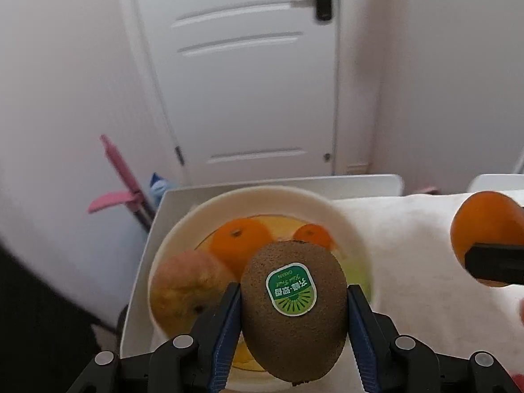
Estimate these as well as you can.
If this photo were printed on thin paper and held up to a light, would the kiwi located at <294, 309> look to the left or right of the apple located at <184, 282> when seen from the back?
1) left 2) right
1) left
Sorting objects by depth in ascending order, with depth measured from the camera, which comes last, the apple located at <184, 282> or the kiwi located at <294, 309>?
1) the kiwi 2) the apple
2) the apple
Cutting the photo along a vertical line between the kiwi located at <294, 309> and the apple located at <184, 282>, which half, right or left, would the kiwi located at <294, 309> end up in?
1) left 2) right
2) right
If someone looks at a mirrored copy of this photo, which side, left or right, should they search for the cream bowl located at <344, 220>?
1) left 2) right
1) left
